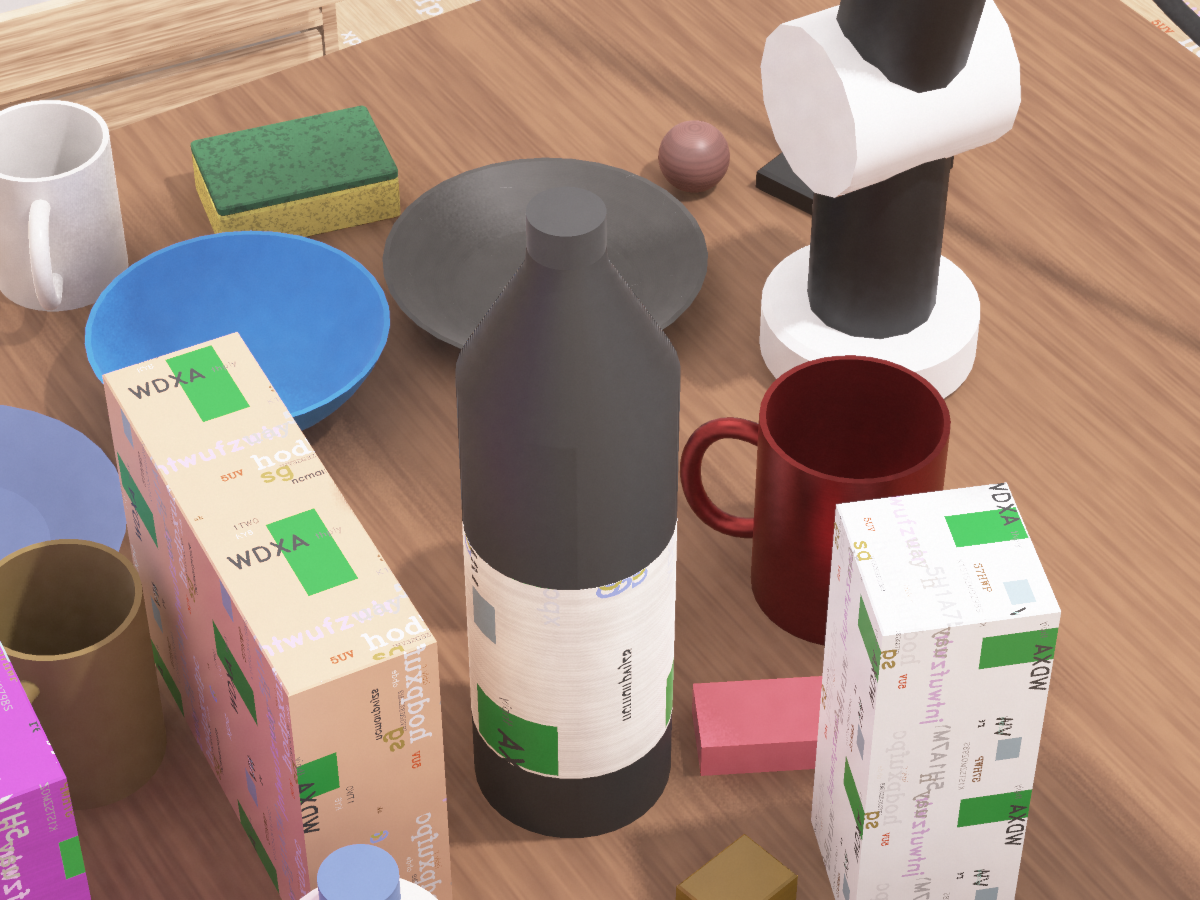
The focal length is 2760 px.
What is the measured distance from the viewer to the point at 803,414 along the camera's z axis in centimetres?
128.9

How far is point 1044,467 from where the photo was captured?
137.4cm

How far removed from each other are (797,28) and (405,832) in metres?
0.428

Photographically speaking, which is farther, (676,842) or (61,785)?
(676,842)

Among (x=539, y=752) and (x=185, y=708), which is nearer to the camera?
(x=539, y=752)

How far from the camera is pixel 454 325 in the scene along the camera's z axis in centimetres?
143.9

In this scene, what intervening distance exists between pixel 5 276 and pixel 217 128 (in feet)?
0.594

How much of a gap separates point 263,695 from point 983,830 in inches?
11.63

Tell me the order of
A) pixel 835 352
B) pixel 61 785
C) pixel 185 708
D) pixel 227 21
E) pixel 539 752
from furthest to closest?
1. pixel 227 21
2. pixel 835 352
3. pixel 185 708
4. pixel 539 752
5. pixel 61 785

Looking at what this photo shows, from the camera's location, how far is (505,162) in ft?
4.978

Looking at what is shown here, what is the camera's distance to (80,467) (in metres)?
1.350

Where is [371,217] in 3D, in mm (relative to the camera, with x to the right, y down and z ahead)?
(-125, -128, 1513)

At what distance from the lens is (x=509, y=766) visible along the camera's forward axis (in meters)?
1.183

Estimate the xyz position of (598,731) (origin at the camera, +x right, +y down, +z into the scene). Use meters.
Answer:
(-0.001, 0.118, 1.156)

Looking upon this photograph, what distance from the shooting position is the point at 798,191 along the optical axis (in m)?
1.517

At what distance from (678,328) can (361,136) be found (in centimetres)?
21.6

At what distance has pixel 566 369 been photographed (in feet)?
3.397
